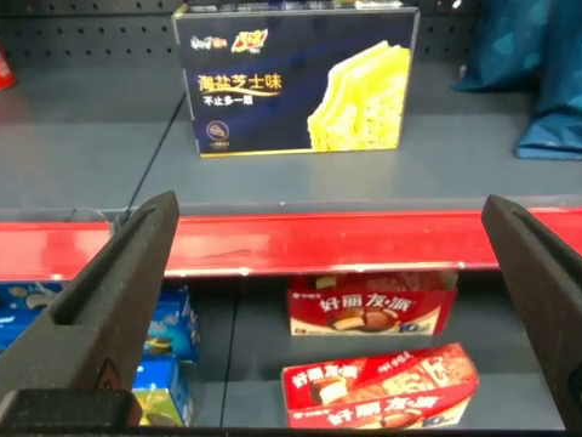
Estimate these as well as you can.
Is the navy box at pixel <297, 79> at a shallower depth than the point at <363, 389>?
yes
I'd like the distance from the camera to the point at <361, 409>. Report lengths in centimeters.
51.9 centimeters or so.
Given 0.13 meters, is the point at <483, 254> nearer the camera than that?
no
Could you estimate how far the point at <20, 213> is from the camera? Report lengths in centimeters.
That's 29.9 centimeters.
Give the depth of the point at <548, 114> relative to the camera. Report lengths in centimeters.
I'd say 33.5 centimeters.
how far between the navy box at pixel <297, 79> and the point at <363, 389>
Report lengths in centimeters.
I'd say 41.2 centimeters.
